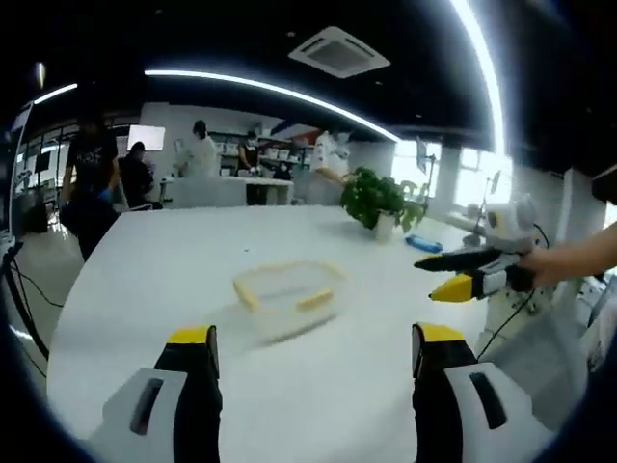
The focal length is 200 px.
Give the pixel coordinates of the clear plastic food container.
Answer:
(285,297)

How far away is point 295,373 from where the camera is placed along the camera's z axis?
0.219m

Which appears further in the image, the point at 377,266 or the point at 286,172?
the point at 286,172

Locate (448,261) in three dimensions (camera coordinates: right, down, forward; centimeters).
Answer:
(20.8, 4.6, 26.6)

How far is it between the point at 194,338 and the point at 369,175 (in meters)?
0.914

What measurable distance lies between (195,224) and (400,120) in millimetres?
4986

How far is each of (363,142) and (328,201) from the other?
5057 mm

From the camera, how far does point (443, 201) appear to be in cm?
407.1

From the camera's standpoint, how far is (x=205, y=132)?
193.0 cm

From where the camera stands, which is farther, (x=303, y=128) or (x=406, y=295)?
(x=303, y=128)

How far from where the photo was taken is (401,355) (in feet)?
0.856

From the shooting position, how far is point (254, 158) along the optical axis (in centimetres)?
404.1

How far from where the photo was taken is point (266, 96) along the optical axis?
387.7cm

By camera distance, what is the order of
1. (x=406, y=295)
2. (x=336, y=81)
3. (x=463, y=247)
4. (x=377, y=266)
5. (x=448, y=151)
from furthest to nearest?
(x=448, y=151)
(x=336, y=81)
(x=463, y=247)
(x=377, y=266)
(x=406, y=295)

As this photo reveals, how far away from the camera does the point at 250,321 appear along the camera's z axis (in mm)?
301

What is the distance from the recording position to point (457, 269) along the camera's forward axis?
10.11 inches

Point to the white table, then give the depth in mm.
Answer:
(145, 289), 291 mm

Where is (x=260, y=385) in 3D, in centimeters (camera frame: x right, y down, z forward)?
(-6.6, 18.6, 19.1)

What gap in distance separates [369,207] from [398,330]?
578 mm

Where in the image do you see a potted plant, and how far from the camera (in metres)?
(379, 203), 0.790 metres
